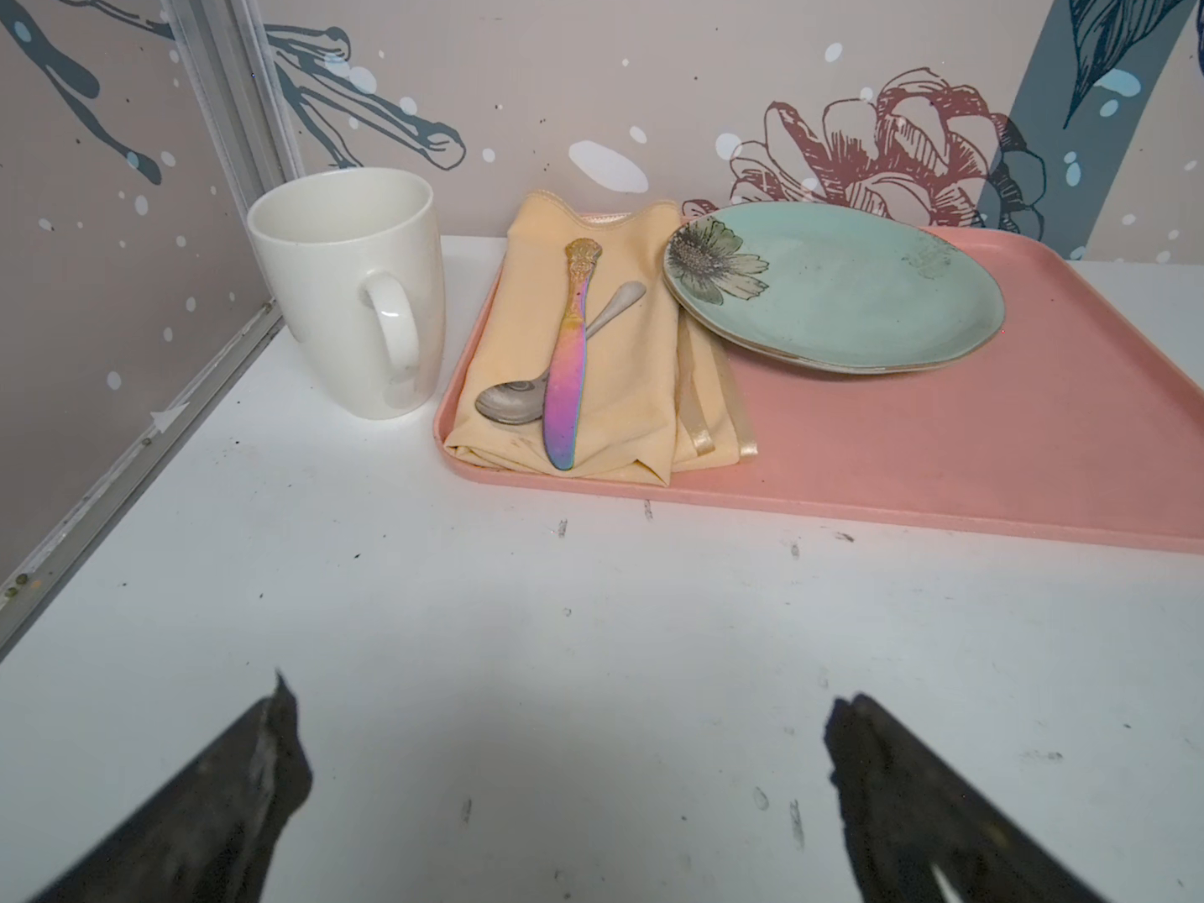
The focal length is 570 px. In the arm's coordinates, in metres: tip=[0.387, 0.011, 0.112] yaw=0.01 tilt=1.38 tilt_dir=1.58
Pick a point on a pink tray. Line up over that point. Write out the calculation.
Pink tray: pixel (1062, 437)
Where the gripper would land: (562, 898)
Error right in the image ≈ 0.249 m
Error up in the image ≈ 0.164 m
Image right, in the arm's axes = (cos(yaw), sin(yaw)) = (cos(0.01), sin(0.01)) = (1.000, 0.010)
Image up, in the arm's axes = (-sin(yaw), cos(yaw)) = (-0.010, 1.000)
Move = error right * image right + error up * image up = 0.249 * (1.000, 0.010) + 0.164 * (-0.010, 1.000) = (0.247, 0.166) m
New position = tip + move = (0.387, 0.011) + (0.247, 0.166) = (0.634, 0.177) m
Length of the move = sqrt(0.247^2 + 0.166^2) = 0.298 m
Lined up already (within 0.02 m)? 0.298 >= 0.02, so no
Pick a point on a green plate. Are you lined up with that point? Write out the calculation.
Green plate: pixel (827, 286)
Where the gripper would land: (562, 898)
Error right in the image ≈ 0.177 m
Error up in the image ≈ 0.289 m
Image right, in the arm's axes = (cos(yaw), sin(yaw)) = (cos(0.01), sin(0.01)) = (1.000, 0.010)
Image up, in the arm's axes = (-sin(yaw), cos(yaw)) = (-0.010, 1.000)
Move = error right * image right + error up * image up = 0.177 * (1.000, 0.010) + 0.289 * (-0.010, 1.000) = (0.174, 0.291) m
New position = tip + move = (0.387, 0.011) + (0.174, 0.291) = (0.561, 0.302) m
Length of the move = sqrt(0.174^2 + 0.291^2) = 0.339 m
Lined up (within 0.02 m)? 0.339 >= 0.02, so no
